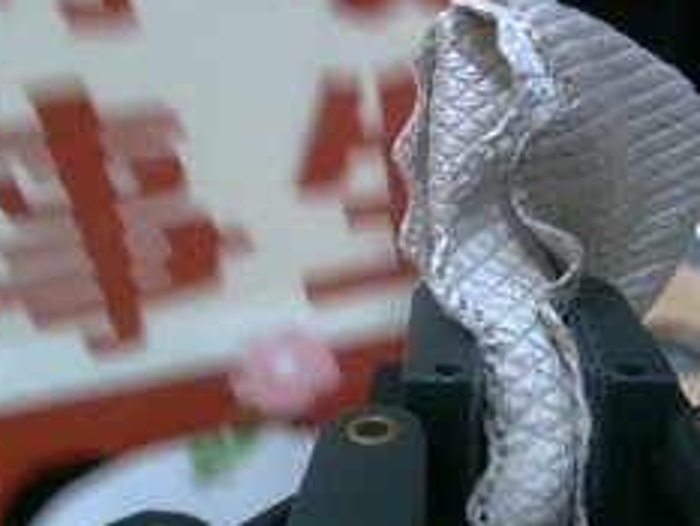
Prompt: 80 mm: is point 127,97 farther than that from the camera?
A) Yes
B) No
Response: A

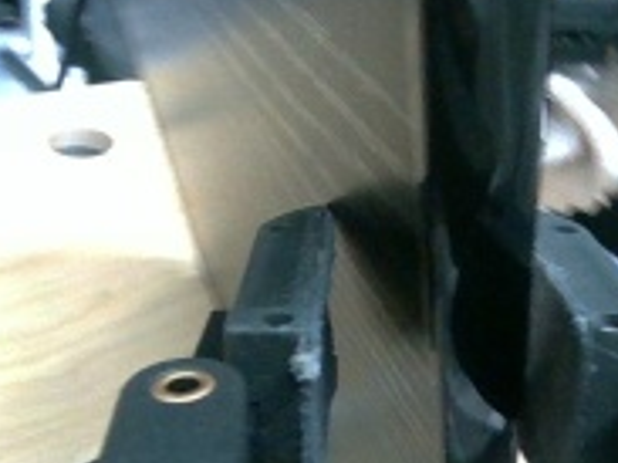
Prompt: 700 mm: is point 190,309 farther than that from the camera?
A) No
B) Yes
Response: A

